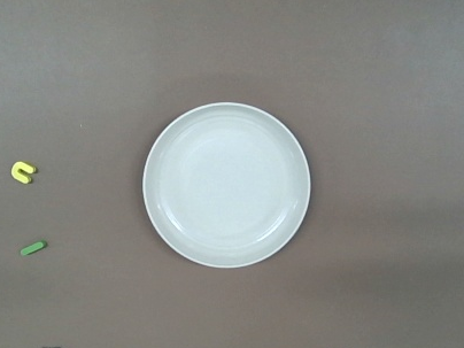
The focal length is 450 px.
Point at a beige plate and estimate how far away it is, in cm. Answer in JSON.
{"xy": [225, 185], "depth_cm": 54.7}
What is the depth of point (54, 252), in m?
0.568
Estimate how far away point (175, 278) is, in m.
0.573
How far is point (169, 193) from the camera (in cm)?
54.6
